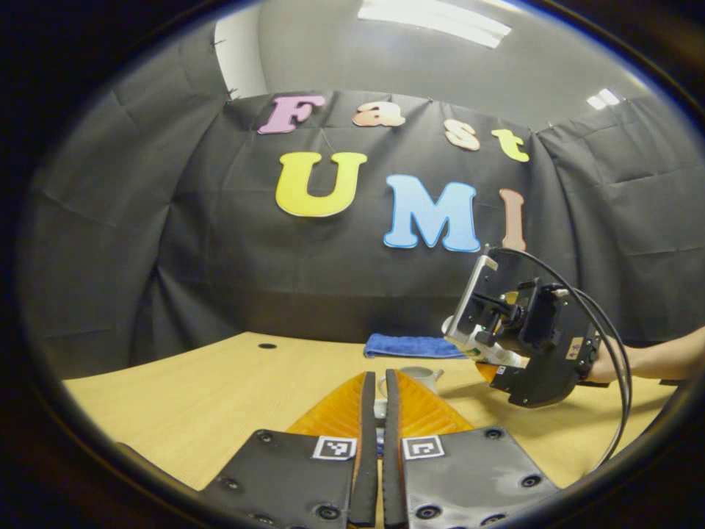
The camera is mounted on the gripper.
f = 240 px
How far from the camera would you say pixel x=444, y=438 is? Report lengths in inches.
2.1
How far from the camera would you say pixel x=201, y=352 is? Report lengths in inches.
19.8
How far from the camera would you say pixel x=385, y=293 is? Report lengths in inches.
30.5
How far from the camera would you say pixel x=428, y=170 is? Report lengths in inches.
33.2
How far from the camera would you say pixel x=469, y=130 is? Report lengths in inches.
35.5
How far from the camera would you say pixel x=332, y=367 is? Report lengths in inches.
20.7
